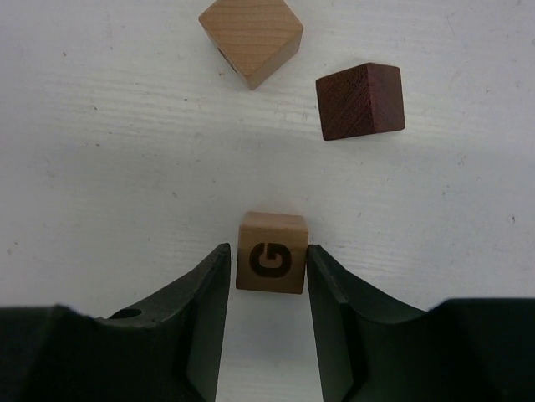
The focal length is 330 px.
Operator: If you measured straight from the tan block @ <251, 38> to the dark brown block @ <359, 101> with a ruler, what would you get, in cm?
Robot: 5
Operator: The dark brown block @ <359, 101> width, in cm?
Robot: 4
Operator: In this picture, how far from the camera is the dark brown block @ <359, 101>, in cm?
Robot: 14
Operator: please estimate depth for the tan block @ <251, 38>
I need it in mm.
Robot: 119
